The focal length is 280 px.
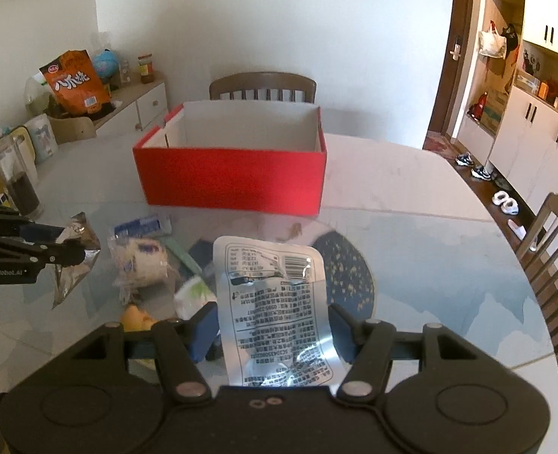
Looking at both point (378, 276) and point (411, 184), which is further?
point (411, 184)

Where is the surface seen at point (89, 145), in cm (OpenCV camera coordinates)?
(-52.3, -23.4, 63.1)

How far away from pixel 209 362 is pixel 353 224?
28.1 centimetres

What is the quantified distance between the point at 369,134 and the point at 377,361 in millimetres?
1402

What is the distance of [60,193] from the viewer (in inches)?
18.38

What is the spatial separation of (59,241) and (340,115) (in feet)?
4.23

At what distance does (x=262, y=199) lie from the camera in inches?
16.13

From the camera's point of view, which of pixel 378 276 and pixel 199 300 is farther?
pixel 378 276

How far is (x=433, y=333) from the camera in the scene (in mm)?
77

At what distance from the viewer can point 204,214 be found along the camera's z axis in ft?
1.38

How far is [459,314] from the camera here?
11.71 inches

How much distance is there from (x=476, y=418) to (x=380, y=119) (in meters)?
1.41

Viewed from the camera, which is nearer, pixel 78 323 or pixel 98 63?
pixel 78 323

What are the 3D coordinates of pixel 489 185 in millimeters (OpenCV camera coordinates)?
(1970, -420, 2070)

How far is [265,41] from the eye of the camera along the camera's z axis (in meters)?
1.02

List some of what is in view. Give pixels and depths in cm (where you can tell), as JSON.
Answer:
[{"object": "table", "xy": [432, 218], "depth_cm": 43.9}, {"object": "open red box", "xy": [236, 181], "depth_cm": 39.0}, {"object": "clear printed pouch", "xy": [270, 305]}]

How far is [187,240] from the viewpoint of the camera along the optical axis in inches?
14.93

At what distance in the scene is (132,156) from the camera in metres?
0.57
